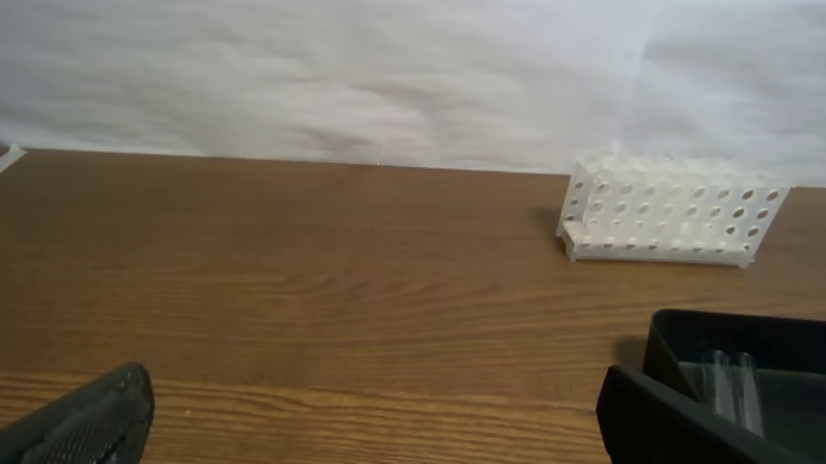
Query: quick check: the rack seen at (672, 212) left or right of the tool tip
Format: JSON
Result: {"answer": "right"}
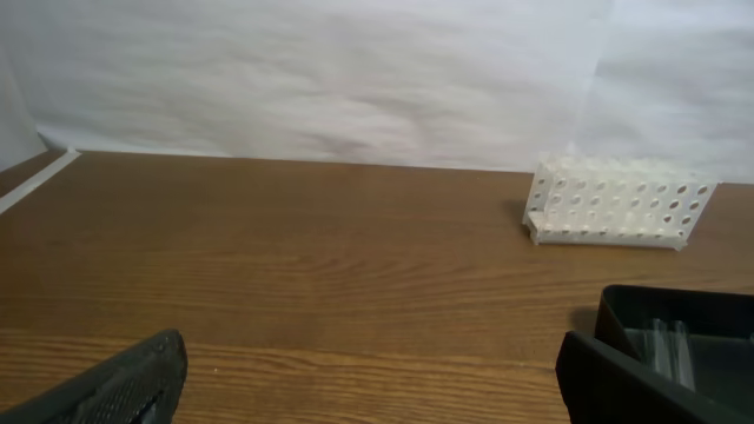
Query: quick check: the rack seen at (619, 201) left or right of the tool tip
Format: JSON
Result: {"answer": "right"}
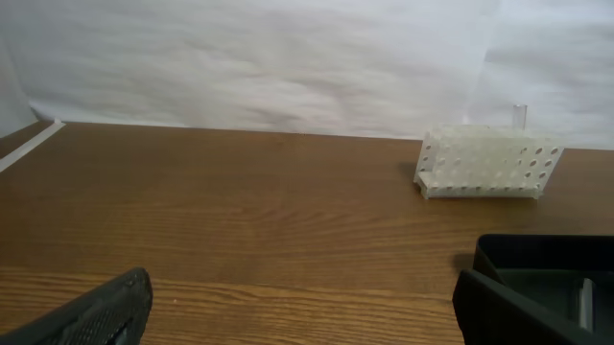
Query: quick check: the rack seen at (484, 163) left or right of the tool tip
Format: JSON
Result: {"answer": "right"}
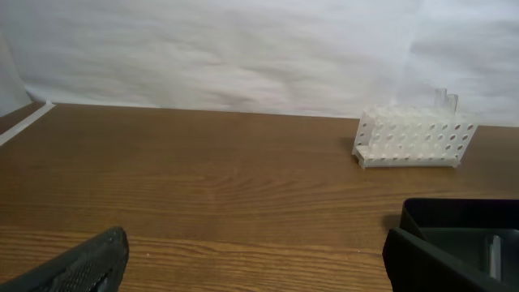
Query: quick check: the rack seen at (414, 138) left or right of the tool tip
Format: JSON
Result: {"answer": "right"}
